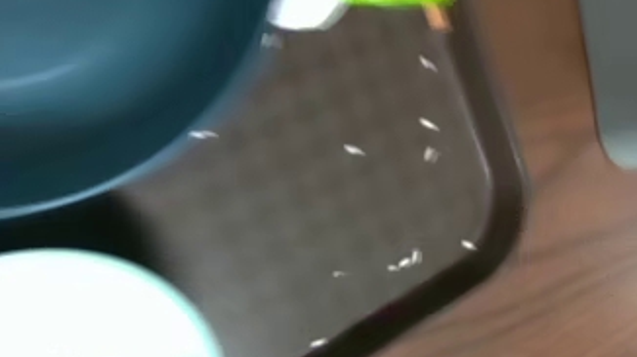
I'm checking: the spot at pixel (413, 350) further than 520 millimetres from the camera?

No.

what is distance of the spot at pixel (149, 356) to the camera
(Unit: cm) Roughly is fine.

26 centimetres.

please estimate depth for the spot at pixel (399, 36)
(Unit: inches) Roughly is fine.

12 inches.

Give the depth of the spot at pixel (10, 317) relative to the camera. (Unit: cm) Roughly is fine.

24 centimetres.

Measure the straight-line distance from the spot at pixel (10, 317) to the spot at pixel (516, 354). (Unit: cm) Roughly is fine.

25 centimetres.

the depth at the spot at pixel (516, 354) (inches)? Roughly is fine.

14 inches.

